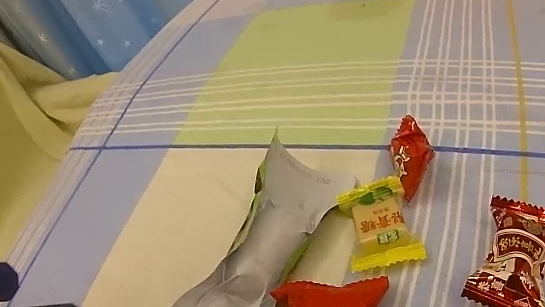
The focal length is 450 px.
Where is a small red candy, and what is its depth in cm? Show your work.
Pixel: (411, 154)
Edge pixels: (393, 163), (433, 150)
Size in pixels = √((433 − 393)² + (163 − 150)²) = 42 px
Physical size ≈ 2.0 cm
Distance from the camera = focal length × physical size / size in pixels = 450 × 2.0 / 42 = 21.4 cm
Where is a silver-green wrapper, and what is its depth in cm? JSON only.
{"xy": [266, 250], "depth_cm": 19.0}
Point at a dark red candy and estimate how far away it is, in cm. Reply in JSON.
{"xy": [514, 262], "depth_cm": 16.1}
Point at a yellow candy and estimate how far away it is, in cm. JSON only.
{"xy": [380, 232], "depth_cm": 19.2}
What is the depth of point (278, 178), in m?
0.206
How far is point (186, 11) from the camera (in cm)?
44.7
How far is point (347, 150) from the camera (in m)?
0.243
